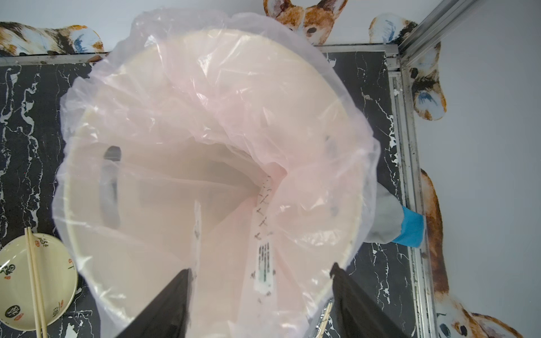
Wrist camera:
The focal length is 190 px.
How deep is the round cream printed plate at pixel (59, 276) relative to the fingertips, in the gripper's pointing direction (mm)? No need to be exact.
155
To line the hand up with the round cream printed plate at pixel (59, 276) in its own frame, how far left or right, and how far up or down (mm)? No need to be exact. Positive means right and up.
-360, -215
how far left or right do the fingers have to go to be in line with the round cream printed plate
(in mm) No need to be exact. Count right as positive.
-360
